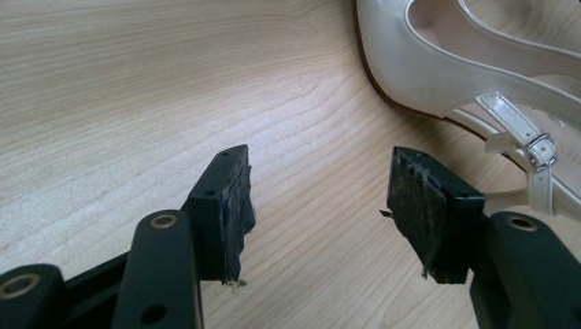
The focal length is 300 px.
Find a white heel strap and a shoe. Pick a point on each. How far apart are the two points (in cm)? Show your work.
White heel strap: at (524, 137), depth ≈ 13.0 cm
Shoe: at (491, 81), depth ≈ 14.5 cm
Difference across the image ≈ 2.9 cm
Depth difference = 14.5 − 13.0 = 1.5 cm
Straight-line distance = √(difference across the image² + depth difference²) = √(2.9² + 1.5²) = 3.3 cm
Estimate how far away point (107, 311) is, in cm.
6.3
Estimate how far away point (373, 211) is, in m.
0.169
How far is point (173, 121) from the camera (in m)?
0.141
